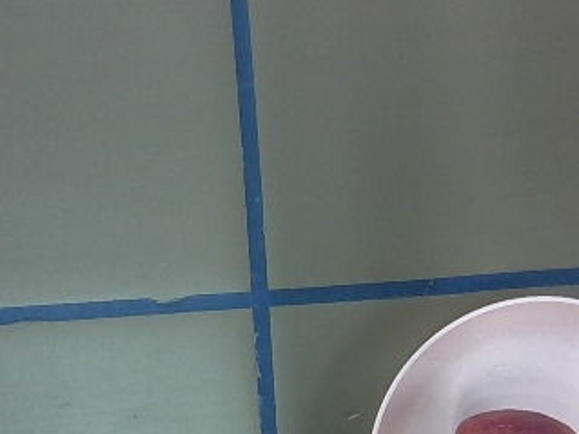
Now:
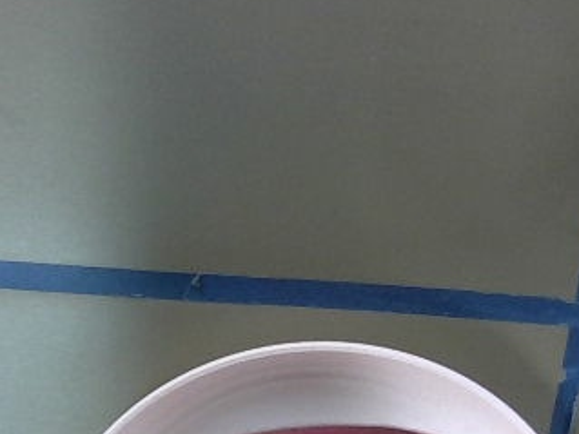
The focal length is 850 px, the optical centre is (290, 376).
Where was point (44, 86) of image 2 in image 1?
[338, 183]
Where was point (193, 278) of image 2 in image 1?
[429, 282]
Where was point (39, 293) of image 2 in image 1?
[340, 302]
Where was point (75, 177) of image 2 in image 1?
[358, 231]
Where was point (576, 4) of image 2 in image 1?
out of view
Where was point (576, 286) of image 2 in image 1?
out of view
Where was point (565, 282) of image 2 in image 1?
out of view
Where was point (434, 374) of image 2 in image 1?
out of view
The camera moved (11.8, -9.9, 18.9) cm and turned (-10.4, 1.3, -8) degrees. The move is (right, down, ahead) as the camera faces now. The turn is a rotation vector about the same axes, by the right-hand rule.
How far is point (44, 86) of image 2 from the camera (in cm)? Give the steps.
Match in image 1: (338, 183)
Lens distortion: small
Without the rotation = (338, 183) rotated by (10.4, -1.3, 8) degrees = (360, 21)
Parallax in x = 360 − 44 = 316 px
Pixels from centre = 360 − 290 = 70 px
Depth = (focal length × move right − pixels from centre × move ahead) / parallax = (850 × 11.8 − 70 × 18.9) / 316 = (10030 − 1323) / 316 = 8707 / 316 = 27.6 cm
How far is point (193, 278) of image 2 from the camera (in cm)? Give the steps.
Match in image 1: (429, 282)
Lens distortion: small
Without the rotation = (429, 282) rotated by (10.4, -1.3, 8) degrees = (437, 142)
Parallax in x = 437 − 193 = 244 px
Pixels from centre = 437 − 290 = 147 px
Depth = (focal length × move right − pixels from centre × move ahead) / parallax = (850 × 11.8 − 147 × 18.9) / 244 = (10030 − 2778.3) / 244 = 7251.7 / 244 = 29.7 cm
